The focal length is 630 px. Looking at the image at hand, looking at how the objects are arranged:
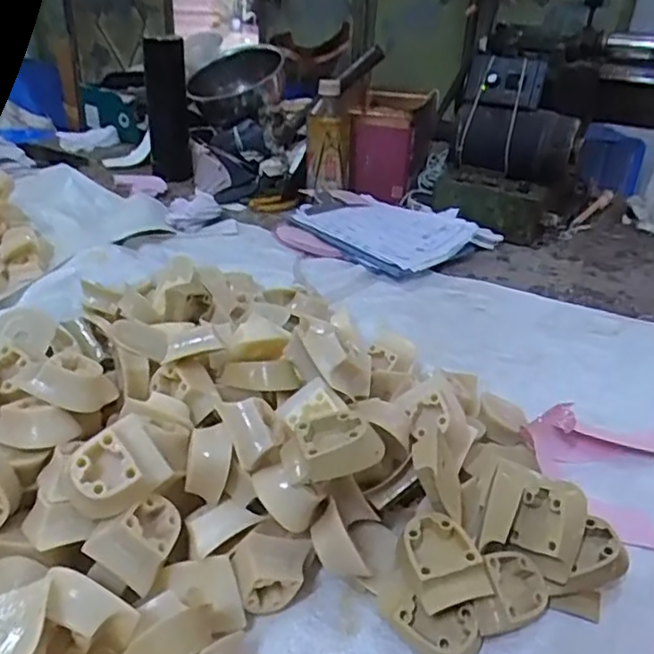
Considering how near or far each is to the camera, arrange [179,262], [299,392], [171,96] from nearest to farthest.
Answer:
[299,392] → [179,262] → [171,96]

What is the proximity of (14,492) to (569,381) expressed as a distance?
17.90 inches

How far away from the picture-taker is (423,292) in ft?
2.314

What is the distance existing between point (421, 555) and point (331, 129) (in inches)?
26.12

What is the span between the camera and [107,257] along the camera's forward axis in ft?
2.178

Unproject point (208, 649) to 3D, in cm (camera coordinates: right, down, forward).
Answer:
(-5.4, 14.8, 28.8)

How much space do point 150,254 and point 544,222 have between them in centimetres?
51.9

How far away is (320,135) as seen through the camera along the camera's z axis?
88.0 centimetres

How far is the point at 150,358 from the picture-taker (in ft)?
1.412

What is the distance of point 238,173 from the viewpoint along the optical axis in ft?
3.254

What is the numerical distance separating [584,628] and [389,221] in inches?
22.13

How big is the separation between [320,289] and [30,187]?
521mm

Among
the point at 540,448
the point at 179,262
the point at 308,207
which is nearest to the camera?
the point at 540,448

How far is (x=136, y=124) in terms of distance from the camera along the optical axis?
1.177 m

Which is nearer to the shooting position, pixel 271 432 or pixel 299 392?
pixel 271 432

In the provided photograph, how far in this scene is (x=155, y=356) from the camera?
433 mm

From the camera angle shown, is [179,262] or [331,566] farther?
[179,262]

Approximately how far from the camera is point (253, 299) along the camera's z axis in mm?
652

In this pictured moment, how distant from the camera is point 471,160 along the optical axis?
2.812 feet

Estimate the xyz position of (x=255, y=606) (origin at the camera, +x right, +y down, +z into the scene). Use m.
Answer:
(-0.040, 0.153, 0.344)

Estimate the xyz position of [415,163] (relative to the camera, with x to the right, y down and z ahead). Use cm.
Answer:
(14.1, -26.0, 99.1)

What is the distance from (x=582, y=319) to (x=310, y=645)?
46.7cm
